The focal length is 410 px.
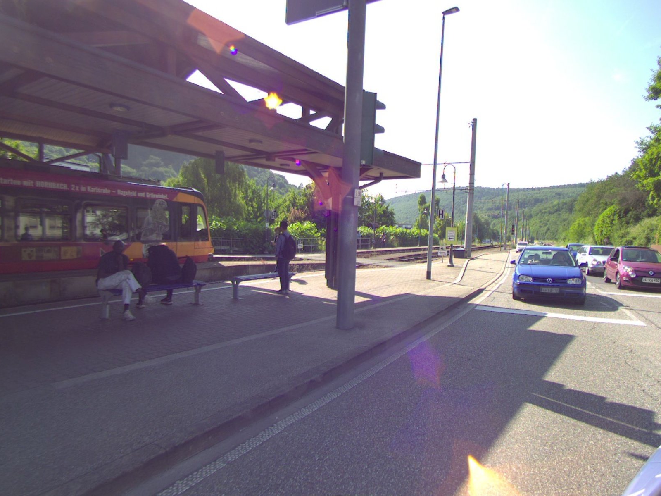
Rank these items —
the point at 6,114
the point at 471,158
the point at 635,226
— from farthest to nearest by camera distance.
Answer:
the point at 635,226 → the point at 471,158 → the point at 6,114

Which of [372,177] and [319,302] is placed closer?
[319,302]

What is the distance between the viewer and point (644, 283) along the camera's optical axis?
13.2 meters

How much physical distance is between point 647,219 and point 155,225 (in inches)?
2742

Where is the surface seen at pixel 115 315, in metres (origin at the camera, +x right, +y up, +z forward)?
(-3.50, -1.07, 6.82)

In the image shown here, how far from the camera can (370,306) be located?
8433 millimetres

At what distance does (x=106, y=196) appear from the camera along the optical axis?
14.3 m

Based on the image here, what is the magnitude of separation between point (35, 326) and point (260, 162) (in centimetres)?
616

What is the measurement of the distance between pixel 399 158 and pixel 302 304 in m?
4.74

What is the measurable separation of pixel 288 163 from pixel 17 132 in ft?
42.3

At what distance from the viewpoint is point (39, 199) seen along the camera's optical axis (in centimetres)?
1261

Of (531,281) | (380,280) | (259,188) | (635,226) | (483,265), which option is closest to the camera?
(531,281)

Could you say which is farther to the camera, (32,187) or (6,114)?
(32,187)

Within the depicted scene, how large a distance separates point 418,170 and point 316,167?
123 inches

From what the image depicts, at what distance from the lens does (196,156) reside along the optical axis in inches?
296

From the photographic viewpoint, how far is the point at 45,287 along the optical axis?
1099cm

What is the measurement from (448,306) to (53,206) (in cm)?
1422

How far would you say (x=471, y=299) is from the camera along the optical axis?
407 inches

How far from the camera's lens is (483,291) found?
39.3 ft

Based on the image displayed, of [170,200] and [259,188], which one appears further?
[259,188]

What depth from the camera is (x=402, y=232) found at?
5648 centimetres

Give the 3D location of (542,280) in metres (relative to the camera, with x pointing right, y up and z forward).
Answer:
(5.22, -0.77, 9.94)

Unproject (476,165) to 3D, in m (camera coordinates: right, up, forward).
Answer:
(11.67, 6.36, 32.27)
